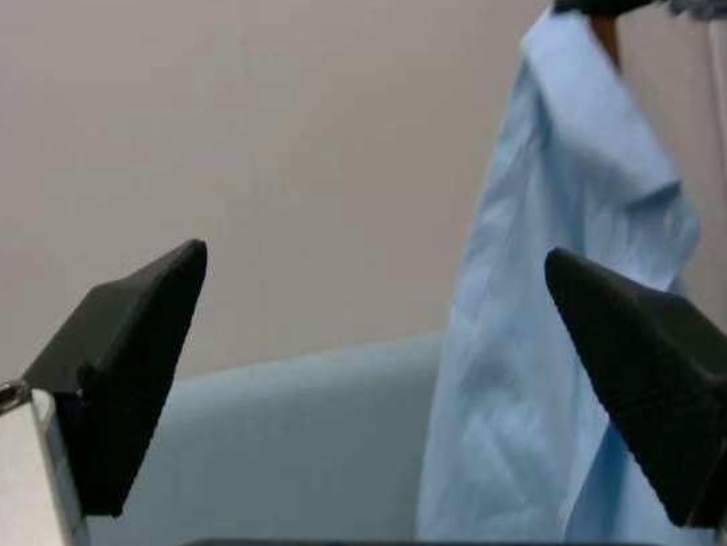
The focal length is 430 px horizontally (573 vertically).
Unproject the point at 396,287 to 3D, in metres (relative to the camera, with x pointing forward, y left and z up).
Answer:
(0.818, -0.061, -0.020)

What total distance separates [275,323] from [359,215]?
0.21 m

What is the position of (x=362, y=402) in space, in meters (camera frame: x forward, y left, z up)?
(0.642, 0.003, -0.143)

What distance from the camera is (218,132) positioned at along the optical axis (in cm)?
71.4

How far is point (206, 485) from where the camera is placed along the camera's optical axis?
564mm

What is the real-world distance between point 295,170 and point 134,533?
0.48 meters

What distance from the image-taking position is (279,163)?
75.2 centimetres

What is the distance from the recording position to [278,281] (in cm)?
74.4

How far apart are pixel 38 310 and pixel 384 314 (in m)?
0.56

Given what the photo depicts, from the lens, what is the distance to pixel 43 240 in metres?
0.62

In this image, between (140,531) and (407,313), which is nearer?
(140,531)

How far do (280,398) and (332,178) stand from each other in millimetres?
320

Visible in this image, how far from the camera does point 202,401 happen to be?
23.20 inches

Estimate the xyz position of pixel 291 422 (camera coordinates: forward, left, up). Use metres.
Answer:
(0.607, 0.102, -0.158)

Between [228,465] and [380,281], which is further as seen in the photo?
[380,281]

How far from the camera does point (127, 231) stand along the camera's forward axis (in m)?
0.66

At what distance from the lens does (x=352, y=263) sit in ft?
2.60

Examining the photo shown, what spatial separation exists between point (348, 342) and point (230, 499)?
29.3 centimetres

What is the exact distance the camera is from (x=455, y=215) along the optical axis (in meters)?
0.86

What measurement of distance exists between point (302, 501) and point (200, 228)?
0.36 m
